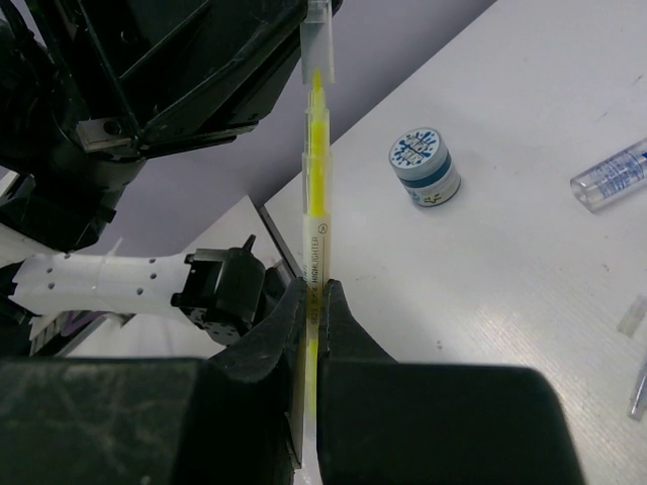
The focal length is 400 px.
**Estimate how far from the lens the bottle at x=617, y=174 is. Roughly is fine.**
Around 35 centimeters

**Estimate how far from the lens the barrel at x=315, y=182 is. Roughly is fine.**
Around 13 centimeters

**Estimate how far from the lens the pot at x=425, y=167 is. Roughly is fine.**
Around 43 centimeters

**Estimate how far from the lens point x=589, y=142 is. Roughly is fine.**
Around 41 centimeters

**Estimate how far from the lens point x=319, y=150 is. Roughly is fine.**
Around 13 centimeters

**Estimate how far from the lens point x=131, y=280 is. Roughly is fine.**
Around 39 centimeters

